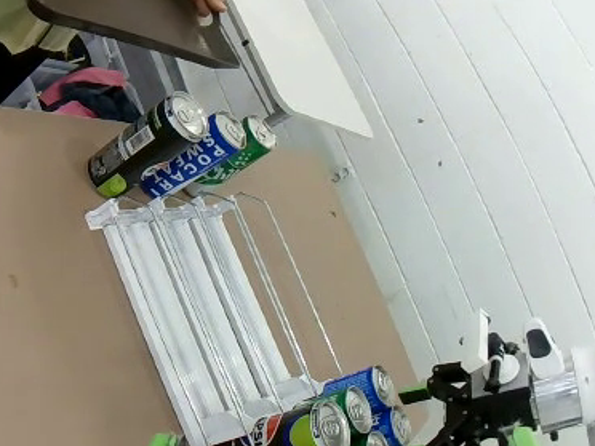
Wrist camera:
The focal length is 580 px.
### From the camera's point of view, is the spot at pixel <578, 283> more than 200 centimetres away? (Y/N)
N

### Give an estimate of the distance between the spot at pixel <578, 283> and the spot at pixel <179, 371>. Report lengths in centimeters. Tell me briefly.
Close to 101.1 centimetres.

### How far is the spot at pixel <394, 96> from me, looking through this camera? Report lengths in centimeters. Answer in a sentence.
Its depth is about 141.9 centimetres.

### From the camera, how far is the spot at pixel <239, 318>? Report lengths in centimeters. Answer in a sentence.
I'd say 69.9 centimetres.

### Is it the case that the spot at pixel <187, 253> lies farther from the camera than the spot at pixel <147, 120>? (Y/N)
Y

